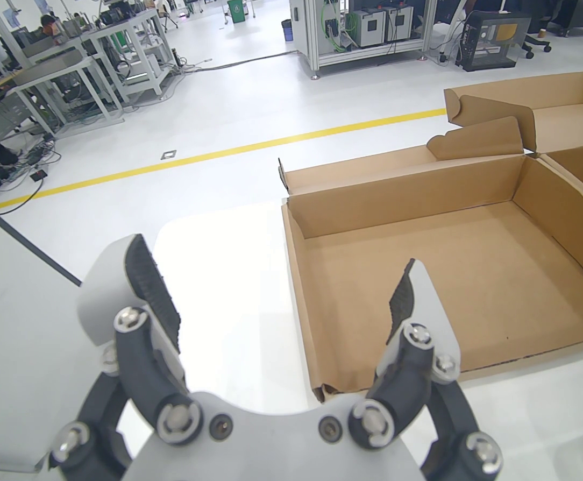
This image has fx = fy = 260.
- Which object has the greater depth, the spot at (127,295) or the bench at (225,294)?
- the bench at (225,294)
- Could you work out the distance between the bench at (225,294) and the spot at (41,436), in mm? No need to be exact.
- approximately 413 mm
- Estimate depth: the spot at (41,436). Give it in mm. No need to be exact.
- approximately 346 mm
